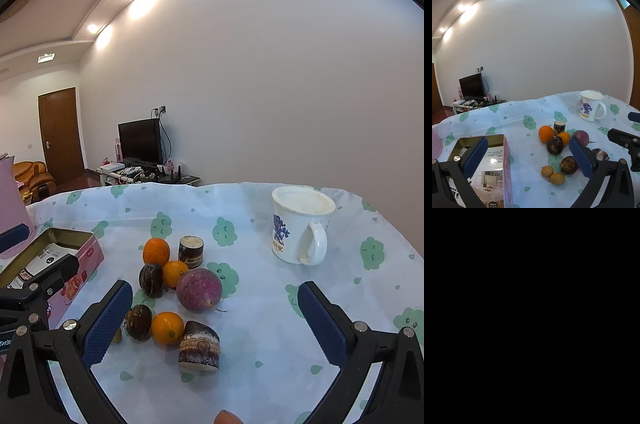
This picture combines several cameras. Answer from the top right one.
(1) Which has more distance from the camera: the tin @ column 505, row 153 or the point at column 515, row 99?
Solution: the point at column 515, row 99
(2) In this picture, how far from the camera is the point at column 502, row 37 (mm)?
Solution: 1208 millimeters
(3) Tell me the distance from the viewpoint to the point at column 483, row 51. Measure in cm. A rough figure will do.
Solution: 138 centimeters
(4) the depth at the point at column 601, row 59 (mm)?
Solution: 965 millimeters
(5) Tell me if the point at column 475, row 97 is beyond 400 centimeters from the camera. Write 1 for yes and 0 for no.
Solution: 0
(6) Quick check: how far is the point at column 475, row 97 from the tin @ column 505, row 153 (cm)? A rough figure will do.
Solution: 184 centimeters
